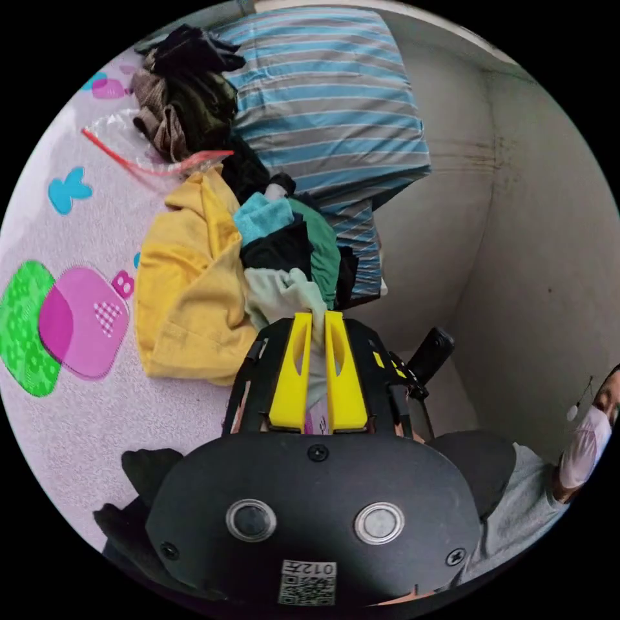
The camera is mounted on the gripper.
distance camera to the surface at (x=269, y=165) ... 64.9 centimeters
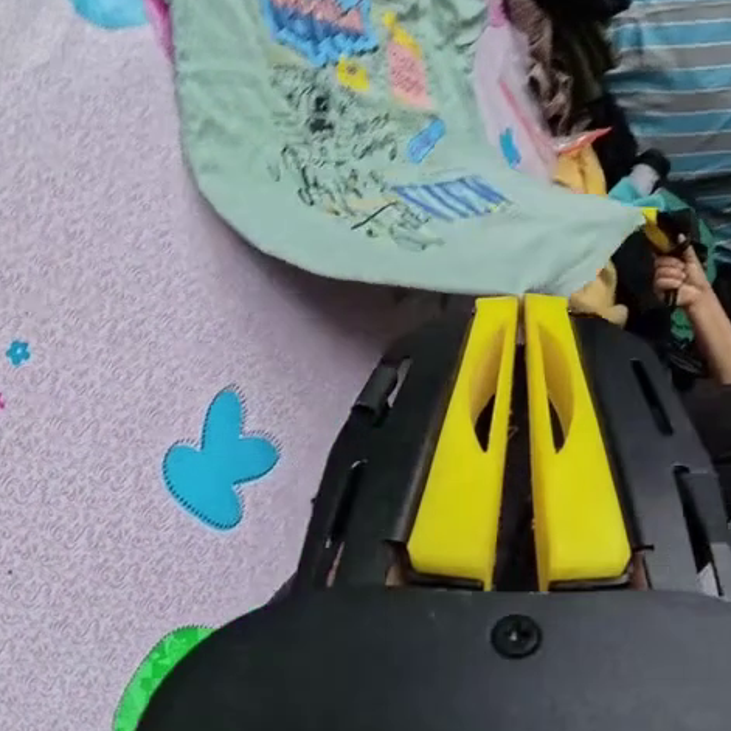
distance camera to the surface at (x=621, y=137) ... 108.2 centimeters
